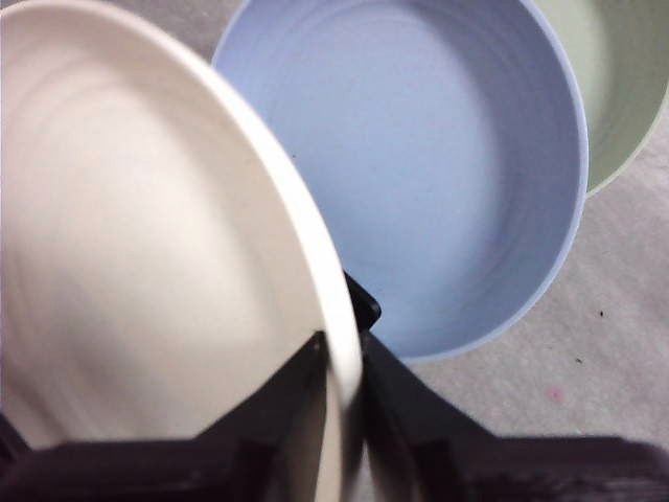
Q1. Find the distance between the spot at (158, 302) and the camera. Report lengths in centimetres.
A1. 17.7 cm.

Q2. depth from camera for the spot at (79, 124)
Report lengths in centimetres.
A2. 17.5 cm.

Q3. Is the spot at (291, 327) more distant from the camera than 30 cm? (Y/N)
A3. N.

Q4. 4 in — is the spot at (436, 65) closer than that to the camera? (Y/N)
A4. N.

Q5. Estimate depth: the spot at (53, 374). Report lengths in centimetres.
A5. 20.7 cm.

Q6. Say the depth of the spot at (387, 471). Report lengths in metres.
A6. 0.094 m.

